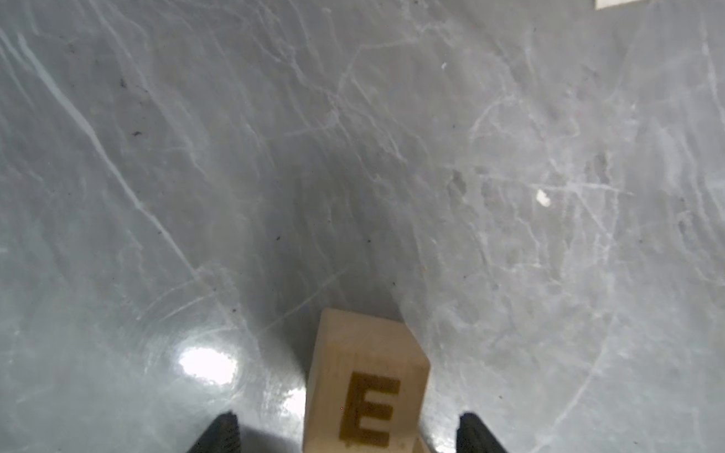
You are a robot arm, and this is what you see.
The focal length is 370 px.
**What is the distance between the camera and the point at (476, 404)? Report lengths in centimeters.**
Maybe 13.2 cm.

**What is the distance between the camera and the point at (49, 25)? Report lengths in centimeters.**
Maybe 10.7 cm.

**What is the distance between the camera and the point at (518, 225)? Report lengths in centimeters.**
Maybe 12.7 cm.

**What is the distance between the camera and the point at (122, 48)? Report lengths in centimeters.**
Maybe 11.0 cm.

